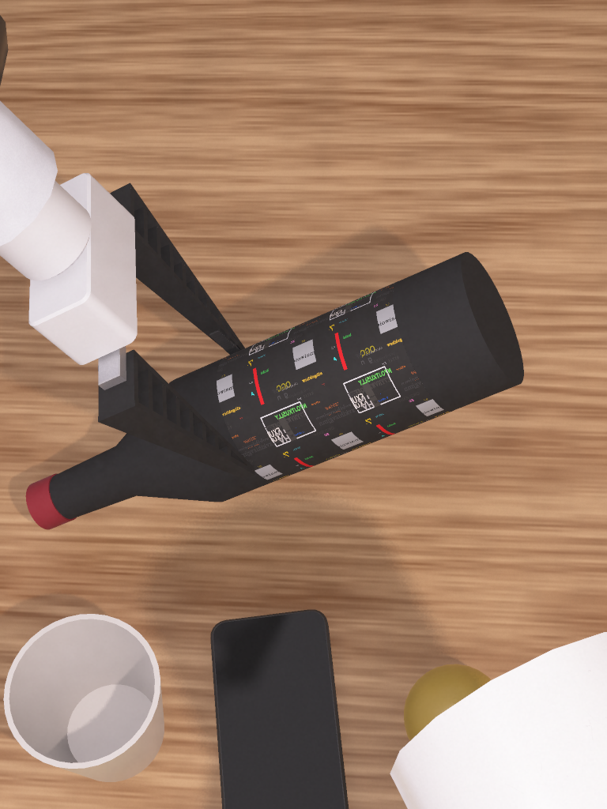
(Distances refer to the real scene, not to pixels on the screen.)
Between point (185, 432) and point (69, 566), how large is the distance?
20.8cm

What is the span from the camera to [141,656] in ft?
2.625

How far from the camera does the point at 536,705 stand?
0.449 metres

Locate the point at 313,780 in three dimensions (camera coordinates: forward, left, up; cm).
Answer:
(81.3, -0.6, -21.0)

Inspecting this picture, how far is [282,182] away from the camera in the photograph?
3.349 feet

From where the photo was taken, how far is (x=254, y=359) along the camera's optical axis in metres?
0.796

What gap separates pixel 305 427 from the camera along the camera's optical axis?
780 mm

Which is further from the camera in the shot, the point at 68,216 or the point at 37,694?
the point at 37,694

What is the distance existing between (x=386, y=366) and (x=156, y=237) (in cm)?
14.3

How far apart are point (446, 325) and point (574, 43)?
0.400 meters

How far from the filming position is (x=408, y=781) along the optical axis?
47.5 centimetres

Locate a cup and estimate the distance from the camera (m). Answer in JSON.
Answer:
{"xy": [87, 697], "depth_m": 0.853}

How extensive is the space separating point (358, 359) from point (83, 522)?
0.799ft

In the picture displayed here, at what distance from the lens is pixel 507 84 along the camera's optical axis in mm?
1042

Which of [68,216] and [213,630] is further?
[213,630]

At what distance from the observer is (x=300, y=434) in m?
0.783

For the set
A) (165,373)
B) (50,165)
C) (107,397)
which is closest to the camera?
(50,165)

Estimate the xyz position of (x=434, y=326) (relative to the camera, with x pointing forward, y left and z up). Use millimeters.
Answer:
(746, -67, 40)
